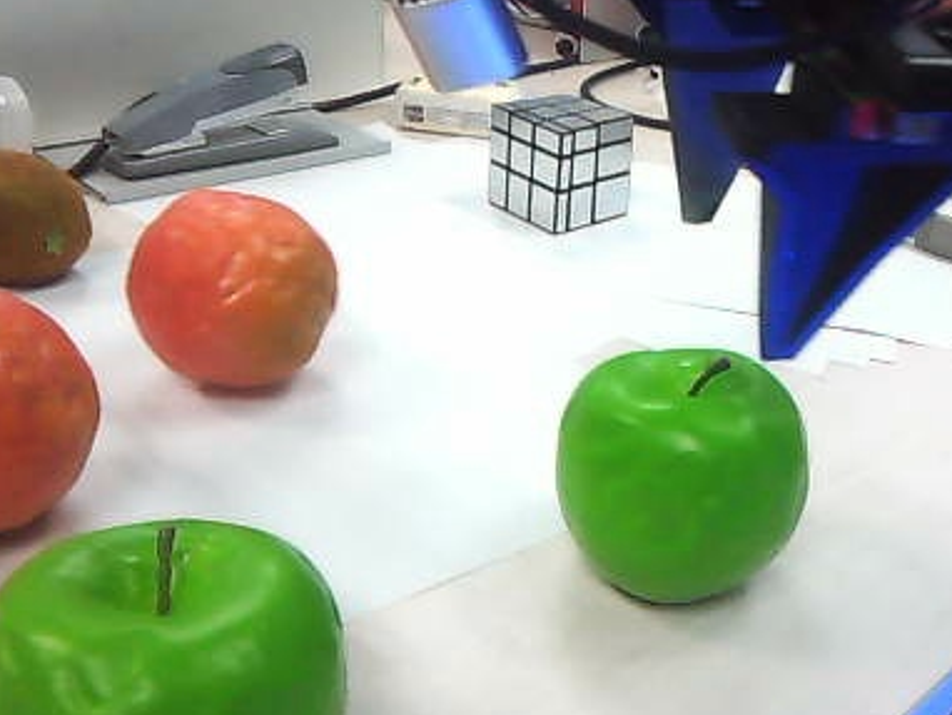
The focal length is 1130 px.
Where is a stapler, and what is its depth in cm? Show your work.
Position in the image: (230, 113)
Edges: (103, 135), (296, 97)
Size in pixels = √((296 - 103)² + (135 - 97)²) = 197 px
Actual size ≈ 11.1 cm
Depth = focal length · actual size / size in pixels = 1130 · 11.1 / 197 = 63.7 cm
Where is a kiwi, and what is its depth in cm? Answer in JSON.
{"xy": [8, 213], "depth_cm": 48.5}
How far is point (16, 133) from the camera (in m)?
0.607
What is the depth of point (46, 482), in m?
0.339
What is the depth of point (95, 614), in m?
0.236
